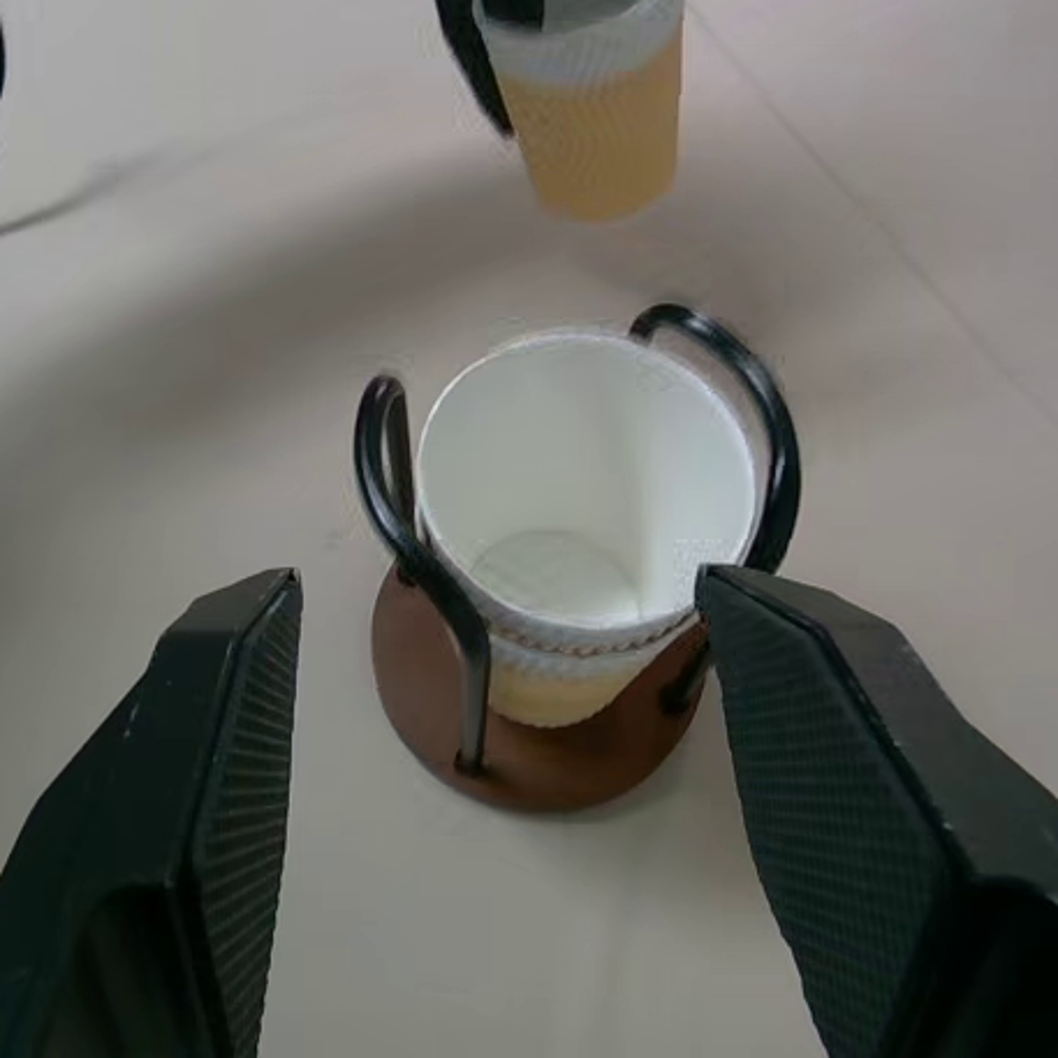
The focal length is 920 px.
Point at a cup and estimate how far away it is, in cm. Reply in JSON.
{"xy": [591, 466], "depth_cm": 23.9}
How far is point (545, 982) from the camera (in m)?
0.247
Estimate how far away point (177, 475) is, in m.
0.329
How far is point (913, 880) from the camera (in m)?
0.062
